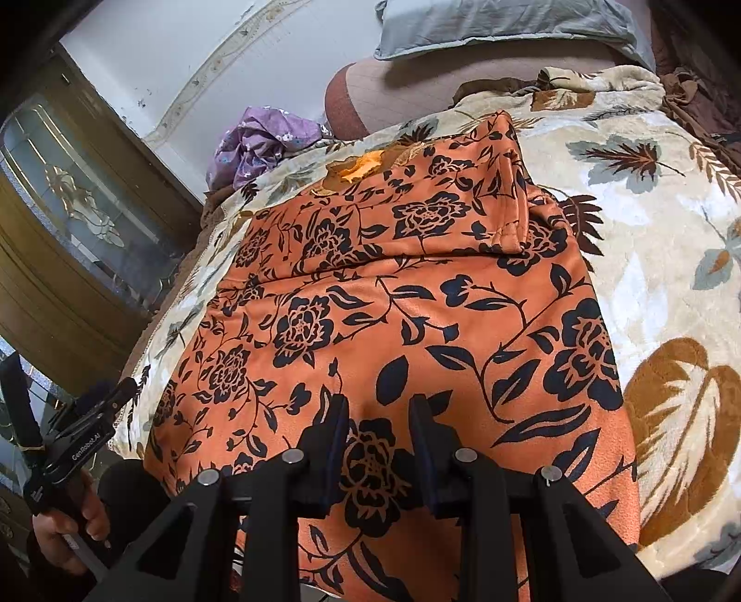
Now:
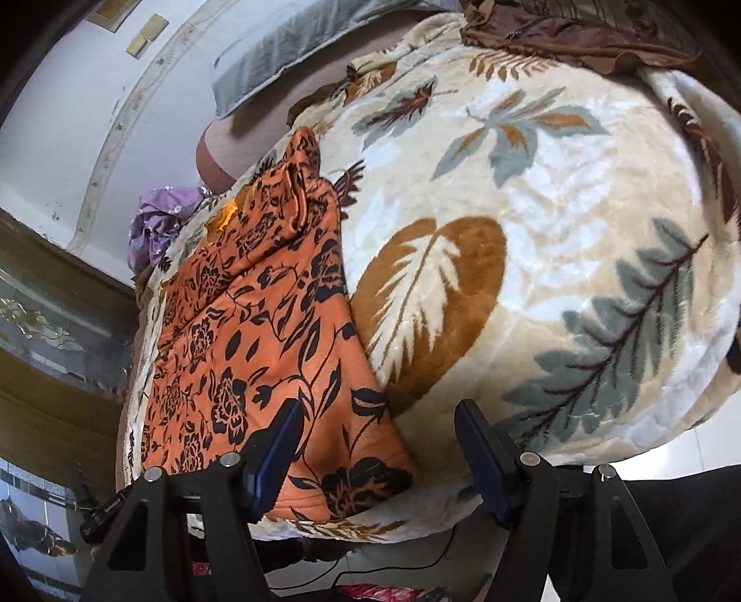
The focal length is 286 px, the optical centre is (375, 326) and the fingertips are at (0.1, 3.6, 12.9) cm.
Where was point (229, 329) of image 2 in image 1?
[377, 343]
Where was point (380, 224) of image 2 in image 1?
[647, 314]
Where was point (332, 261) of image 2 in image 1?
[607, 342]
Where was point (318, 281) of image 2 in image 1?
[589, 363]
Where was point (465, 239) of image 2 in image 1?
[724, 392]
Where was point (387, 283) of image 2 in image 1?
[658, 407]
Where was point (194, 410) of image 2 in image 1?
[272, 427]
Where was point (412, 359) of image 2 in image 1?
[661, 509]
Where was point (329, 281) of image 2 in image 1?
[612, 377]
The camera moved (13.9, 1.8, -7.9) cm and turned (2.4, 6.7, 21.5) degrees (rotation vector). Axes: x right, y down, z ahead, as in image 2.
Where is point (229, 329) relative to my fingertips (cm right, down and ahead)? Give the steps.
In image 1: (377, 343)
Lens distortion: too large to triangulate
Depth by eye ~ 26.9 cm
Right of the camera ~ -15.2 cm
Down from the camera ~ 0.4 cm
From the fingertips = (right, down, depth) - fingertips = (-15.2, 0.4, 26.9) - (0.1, 3.6, 12.9) = (-15.3, -3.2, 14.0) cm
Would closing now pinch that exact spot? no
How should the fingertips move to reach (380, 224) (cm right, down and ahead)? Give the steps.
In image 1: (647, 314)
Lens distortion: too large to triangulate
Depth by eye ~ 21.7 cm
Right of the camera ~ 0.4 cm
Down from the camera ~ -8.1 cm
From the fingertips = (right, down, depth) - fingertips = (0.4, -8.1, 21.7) - (0.1, 3.6, 12.9) = (0.3, -11.7, 8.8) cm
Would closing now pinch that exact spot? no
